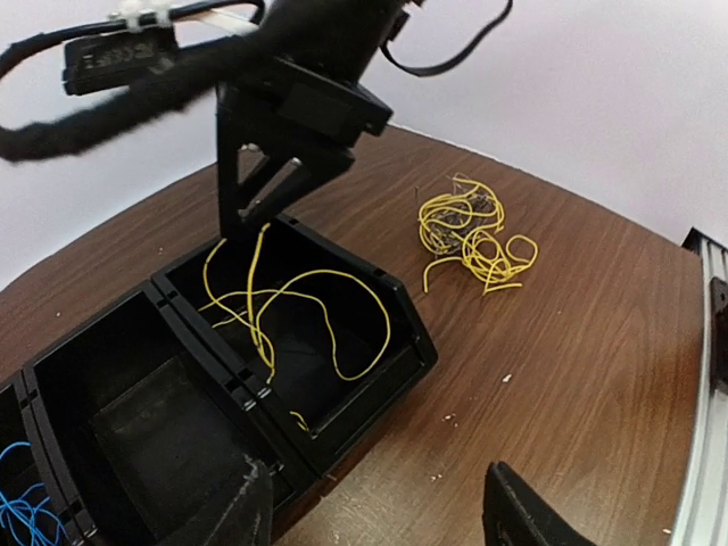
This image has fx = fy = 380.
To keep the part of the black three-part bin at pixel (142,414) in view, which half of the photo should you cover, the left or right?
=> right
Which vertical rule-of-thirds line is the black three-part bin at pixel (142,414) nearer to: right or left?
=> left
